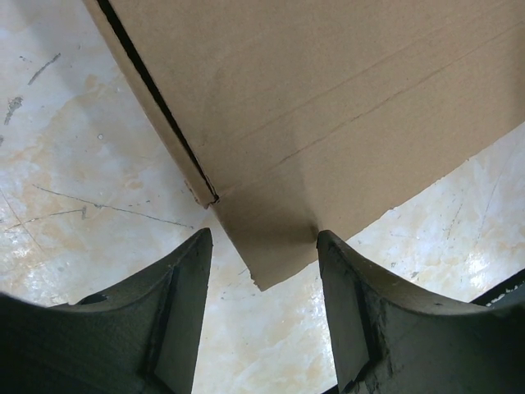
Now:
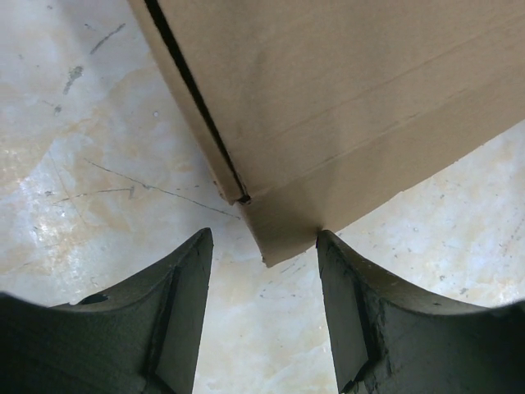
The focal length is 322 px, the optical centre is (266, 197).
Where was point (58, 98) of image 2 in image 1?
[0, 129]
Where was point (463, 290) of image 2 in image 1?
[414, 273]
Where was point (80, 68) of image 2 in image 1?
[20, 99]
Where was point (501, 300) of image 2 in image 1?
[450, 279]
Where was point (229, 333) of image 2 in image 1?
hidden
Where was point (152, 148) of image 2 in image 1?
[100, 169]
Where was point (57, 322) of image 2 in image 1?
on the gripper
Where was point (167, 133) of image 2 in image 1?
[114, 154]
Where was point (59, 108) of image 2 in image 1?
[1, 139]
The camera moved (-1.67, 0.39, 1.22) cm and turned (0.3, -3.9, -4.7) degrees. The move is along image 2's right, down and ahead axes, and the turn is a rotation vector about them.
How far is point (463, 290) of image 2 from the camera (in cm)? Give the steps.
In image 1: (414, 273)
Lens distortion: small
Corrected for the turn = (414, 273) rotated by (-0.3, 3.9, 4.7) degrees = (434, 291)
Shift in x = 434 - 463 = -29 px
Pixels from centre = 434 - 266 = 168 px
Depth = (focal length * move right - pixels from centre * move ahead) / shift = (322 * (-1.67) - 168 * 1.22) / (-29) = (-537.74 - 204.96) / (-29) = -742.7 / (-29) = 25.6 cm
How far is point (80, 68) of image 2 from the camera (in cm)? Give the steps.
In image 1: (20, 99)
Lens distortion: small
Corrected for the turn = (20, 99) rotated by (-0.3, 3.9, 4.7) degrees = (62, 87)
Shift in y = 87 - 68 = 19 px
Pixels from centre = 87 - 197 = -110 px
Depth = (focal length * move down - pixels from centre * move ahead) / shift = (322 * 0.39 - (-110) * 1.22) / 19 = (125.58 - (-134.2)) / 19 = 259.78 / 19 = 13.7 cm
